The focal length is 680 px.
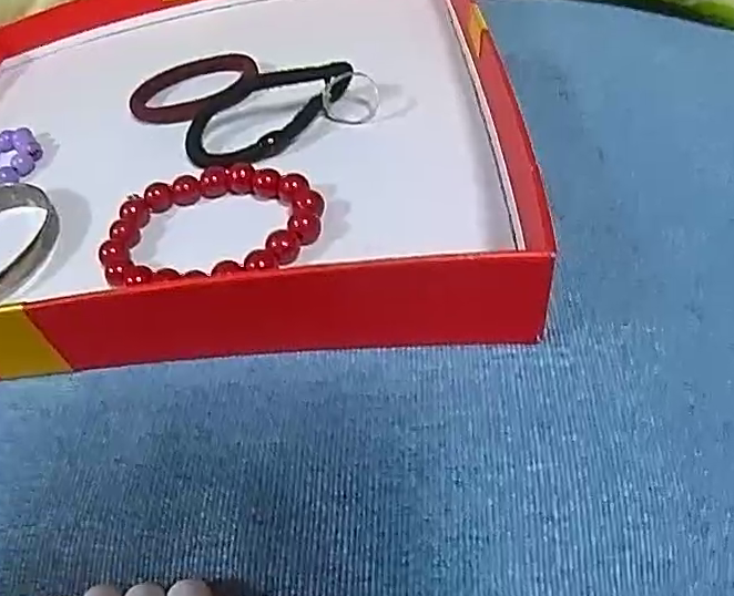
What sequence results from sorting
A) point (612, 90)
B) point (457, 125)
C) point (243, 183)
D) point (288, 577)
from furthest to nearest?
point (612, 90)
point (457, 125)
point (243, 183)
point (288, 577)

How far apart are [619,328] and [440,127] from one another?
0.098m

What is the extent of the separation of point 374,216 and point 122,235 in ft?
0.250

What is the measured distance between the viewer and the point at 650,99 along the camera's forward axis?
270 mm

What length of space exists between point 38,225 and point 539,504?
0.626 ft

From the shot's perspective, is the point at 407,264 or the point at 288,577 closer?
the point at 288,577

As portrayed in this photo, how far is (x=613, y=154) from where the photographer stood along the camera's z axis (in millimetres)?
236

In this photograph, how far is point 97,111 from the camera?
28.3 cm

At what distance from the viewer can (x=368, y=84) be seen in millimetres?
261

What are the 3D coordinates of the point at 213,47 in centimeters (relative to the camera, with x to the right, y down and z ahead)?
(-6.7, -12.5, 31.0)

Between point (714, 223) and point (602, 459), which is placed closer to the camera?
point (602, 459)

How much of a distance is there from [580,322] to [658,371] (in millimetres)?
24

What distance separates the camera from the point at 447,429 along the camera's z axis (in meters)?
0.152

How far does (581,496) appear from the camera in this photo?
0.138 metres

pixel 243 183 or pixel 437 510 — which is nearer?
pixel 437 510

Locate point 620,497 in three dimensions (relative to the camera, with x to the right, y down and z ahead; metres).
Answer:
(0.056, 0.040, 0.137)

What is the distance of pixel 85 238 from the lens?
21.4 centimetres

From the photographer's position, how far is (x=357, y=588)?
12.5 centimetres

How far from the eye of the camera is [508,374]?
16.3 centimetres

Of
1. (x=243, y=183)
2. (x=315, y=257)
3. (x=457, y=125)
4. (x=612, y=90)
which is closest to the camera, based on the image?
(x=315, y=257)

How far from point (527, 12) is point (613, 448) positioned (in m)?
0.270

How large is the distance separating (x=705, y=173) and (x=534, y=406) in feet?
0.449

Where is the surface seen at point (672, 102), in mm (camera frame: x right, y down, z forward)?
(132, -93, 269)
